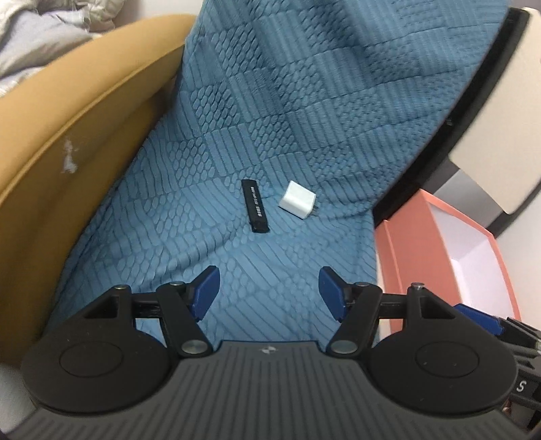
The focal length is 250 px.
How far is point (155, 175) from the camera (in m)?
0.30
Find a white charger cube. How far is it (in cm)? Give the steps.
Location: (297, 200)
Opposite edges: (285, 193), (313, 207)
Size in pixels = sqrt((313 - 285)^2 + (207 - 193)^2) = 31 px
True size: about 4.5 cm
Distance from the camera = focal length * true size / size in pixels = 250 * 4.5 / 31 = 36.3 cm
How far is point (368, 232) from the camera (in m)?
0.40
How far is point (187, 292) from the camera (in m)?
0.10
